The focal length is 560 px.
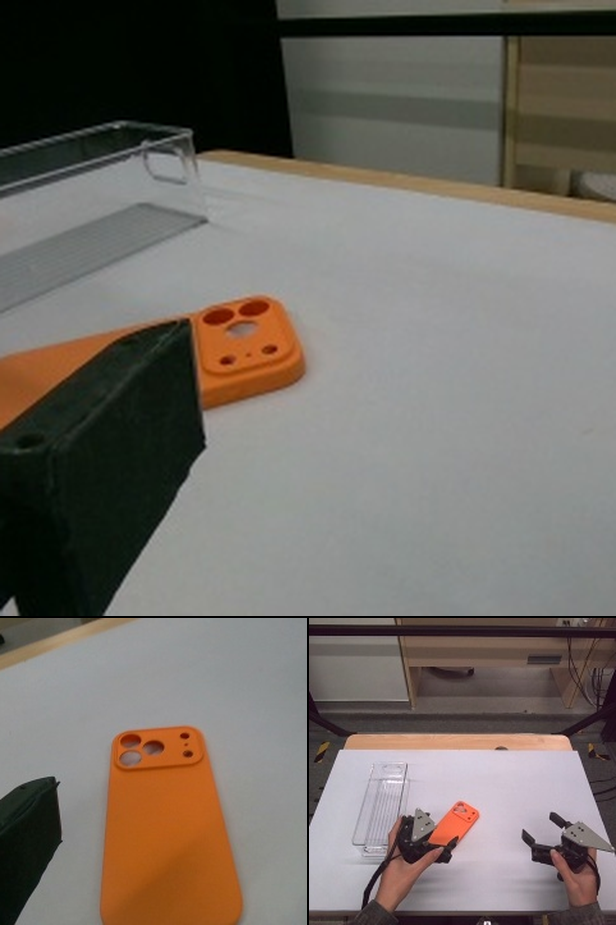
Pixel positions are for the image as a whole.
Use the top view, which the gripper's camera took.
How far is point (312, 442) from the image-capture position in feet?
0.78

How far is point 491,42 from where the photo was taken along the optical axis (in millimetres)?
1348

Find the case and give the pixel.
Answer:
(32,388)

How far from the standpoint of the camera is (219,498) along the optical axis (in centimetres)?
22.1

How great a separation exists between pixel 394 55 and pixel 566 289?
4.649 ft

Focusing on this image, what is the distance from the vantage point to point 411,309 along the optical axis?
1.047 ft

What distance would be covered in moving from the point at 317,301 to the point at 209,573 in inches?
6.99

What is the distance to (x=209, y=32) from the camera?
4.912 ft

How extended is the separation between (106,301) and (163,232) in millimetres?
97

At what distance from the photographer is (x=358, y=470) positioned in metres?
0.22

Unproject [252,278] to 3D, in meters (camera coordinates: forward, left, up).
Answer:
(0.378, 0.034, 0.019)

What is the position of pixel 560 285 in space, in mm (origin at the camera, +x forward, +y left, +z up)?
(316, -151, 13)

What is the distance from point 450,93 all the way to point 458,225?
1.22 meters

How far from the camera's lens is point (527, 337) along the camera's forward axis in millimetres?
278

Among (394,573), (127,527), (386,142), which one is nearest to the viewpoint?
(127,527)

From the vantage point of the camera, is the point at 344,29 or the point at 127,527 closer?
the point at 127,527

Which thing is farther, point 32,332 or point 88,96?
point 88,96

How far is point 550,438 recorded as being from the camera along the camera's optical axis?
0.714ft
